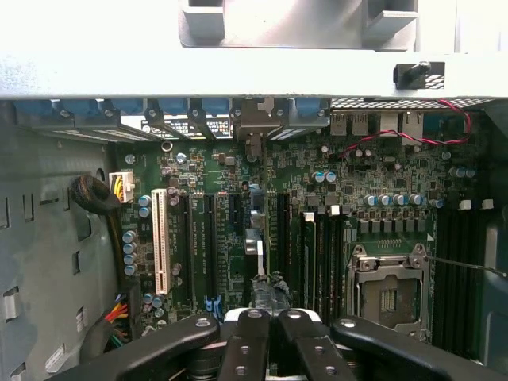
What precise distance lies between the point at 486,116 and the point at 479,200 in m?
0.073

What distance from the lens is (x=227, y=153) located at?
0.262m

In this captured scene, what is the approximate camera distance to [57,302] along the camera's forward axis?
18.0cm

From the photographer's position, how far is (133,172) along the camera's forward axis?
0.257 m

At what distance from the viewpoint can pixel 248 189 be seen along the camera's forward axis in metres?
0.264

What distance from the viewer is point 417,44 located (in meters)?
0.280

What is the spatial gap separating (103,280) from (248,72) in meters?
0.205

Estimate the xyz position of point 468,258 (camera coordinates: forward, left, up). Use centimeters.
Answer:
(28.1, -19.6, -5.8)

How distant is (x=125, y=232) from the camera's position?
0.261m

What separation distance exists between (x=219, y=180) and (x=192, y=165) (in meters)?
0.025

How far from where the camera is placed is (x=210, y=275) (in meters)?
0.267

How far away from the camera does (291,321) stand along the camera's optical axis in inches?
4.18

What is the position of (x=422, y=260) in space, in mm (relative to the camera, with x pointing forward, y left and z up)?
(277, -151, -59)

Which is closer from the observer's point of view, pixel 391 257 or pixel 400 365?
pixel 400 365

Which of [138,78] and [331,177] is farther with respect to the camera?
[331,177]

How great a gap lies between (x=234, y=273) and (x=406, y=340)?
0.192m

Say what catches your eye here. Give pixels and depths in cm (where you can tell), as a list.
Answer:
- gpu [257,230]
- motherboard [373,171]: 27.0 cm
